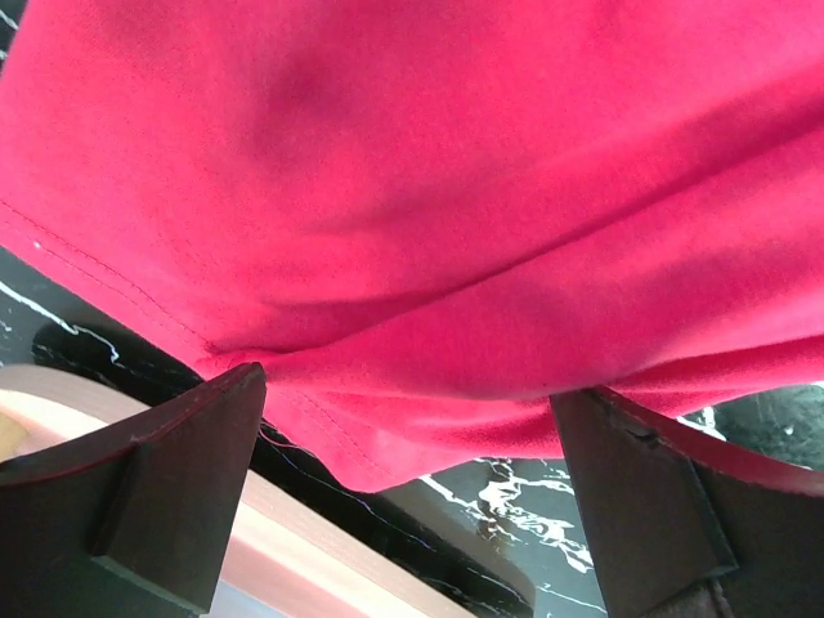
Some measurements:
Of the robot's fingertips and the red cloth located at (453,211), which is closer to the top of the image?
The red cloth located at (453,211).
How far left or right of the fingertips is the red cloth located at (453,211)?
Right by 0.4 inches.
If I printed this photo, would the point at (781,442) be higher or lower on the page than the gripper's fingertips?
Lower.
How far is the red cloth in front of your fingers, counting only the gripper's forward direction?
Approximately 0.4 inches.
